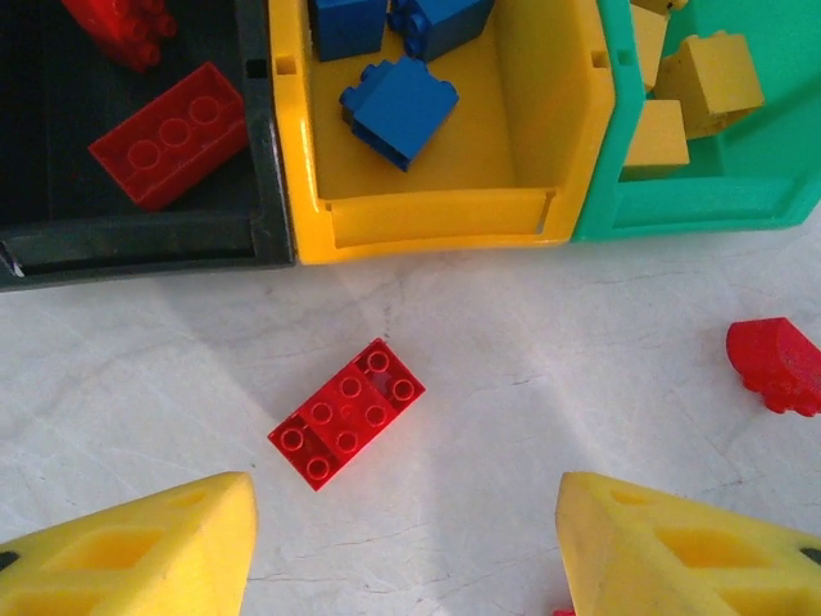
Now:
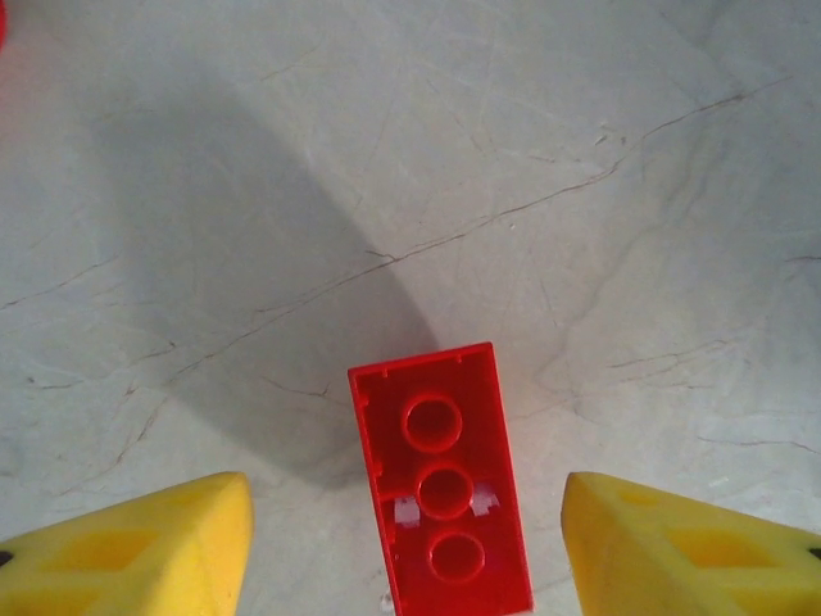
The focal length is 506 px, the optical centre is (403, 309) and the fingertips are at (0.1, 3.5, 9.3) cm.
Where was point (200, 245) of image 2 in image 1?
[473, 521]
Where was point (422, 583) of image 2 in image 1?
out of view
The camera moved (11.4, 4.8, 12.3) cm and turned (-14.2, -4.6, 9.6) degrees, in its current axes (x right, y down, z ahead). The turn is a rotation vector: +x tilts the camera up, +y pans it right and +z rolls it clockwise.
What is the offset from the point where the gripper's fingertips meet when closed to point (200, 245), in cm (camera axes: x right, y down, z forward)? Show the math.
Match in image 1: (473, 521)
Lens distortion: small
Corrected for the turn = (473, 521) rotated by (14.2, 4.6, -9.6) degrees = (532, 371)
Parallax in x = 532 − 200 = 332 px
Pixels from centre = 532 − 403 = 129 px
Depth = (focal length × move right − pixels from centre × move ahead) ÷ parallax = (506 × 11.4 − 129 × 12.3) ÷ 332 = (5768.4 − 1586.7) ÷ 332 = 4181.7 ÷ 332 = 12.6 cm
Right of the camera = (x − centre x) × depth ÷ focal length = (200 − 403) × 12.6 ÷ 506 = -5.1 cm
Down from the camera = (y − centre y) × depth ÷ focal length = (245 − 309) × 12.6 ÷ 506 = -1.6 cm
Offset = (right, down, depth) − fingertips = (-5.1, -1.6, 12.6) − (0.1, 3.5, 9.3) = (-5.2, -5.1, 3.3) cm
Between the fingers? no
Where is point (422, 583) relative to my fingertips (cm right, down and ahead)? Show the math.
Match in image 1: out of view, so can't triangulate
Estimated depth ≈ 11.5 cm
Right of the camera = (x − centre x) × depth ÷ focal length = (422 − 403) × 11.5 ÷ 506 = 0.4 cm
Down from the camera = (y − centre y) × depth ÷ focal length = (583 − 309) × 11.5 ÷ 506 = 6.2 cm
Offset = (right, down, depth) − fingertips = (0.4, 6.2, 11.5) − (0.1, 3.5, 9.3) = (0.3, 2.7, 2.2) cm
Between the fingers? no
